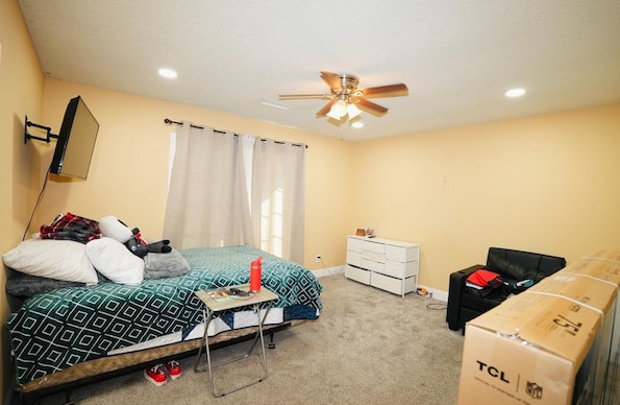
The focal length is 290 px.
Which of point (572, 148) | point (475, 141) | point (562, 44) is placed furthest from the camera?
point (475, 141)

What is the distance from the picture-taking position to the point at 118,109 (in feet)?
10.6

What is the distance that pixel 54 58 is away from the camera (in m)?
2.46

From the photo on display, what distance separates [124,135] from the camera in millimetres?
3270

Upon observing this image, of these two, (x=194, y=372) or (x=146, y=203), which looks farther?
(x=146, y=203)

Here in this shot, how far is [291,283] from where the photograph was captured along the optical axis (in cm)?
259

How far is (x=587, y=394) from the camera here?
0.80 metres

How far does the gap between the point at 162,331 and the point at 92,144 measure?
1853 mm

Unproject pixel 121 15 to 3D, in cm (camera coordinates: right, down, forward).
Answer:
(-119, -118, 182)

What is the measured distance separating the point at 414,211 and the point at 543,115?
1962 millimetres

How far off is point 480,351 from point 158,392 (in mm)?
2203

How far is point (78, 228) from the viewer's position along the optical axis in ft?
7.57

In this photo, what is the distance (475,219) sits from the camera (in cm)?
384

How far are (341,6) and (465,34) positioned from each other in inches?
33.1

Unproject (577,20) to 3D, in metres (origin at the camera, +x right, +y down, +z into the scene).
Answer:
(1.52, -1.03, 1.64)

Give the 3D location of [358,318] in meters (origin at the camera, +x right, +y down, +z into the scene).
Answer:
(0.57, 1.35, 3.34)

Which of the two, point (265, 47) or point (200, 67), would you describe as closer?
point (265, 47)

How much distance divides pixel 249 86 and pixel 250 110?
2.71 feet

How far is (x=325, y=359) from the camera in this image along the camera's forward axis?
8.12 ft

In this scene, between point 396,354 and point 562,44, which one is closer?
point 562,44

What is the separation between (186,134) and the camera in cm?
359

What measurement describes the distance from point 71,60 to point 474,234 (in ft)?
15.6

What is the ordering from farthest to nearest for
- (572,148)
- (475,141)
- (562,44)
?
(475,141)
(572,148)
(562,44)
